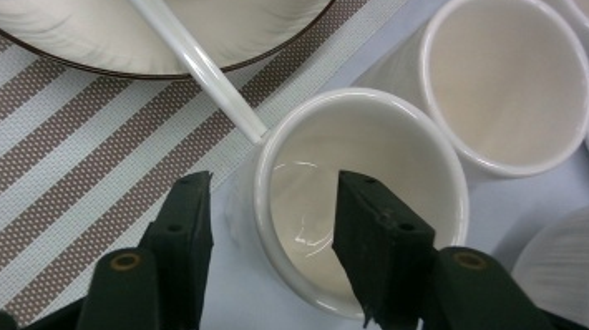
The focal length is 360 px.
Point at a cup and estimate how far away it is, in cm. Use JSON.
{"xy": [488, 68], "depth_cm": 14.1}
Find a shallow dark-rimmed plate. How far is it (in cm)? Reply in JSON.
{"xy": [65, 15], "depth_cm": 14.8}
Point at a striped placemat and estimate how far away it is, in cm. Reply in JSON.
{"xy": [47, 150], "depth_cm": 14.9}
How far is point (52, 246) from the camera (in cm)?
14.5
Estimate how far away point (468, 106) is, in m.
0.154
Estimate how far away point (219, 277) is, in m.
0.155
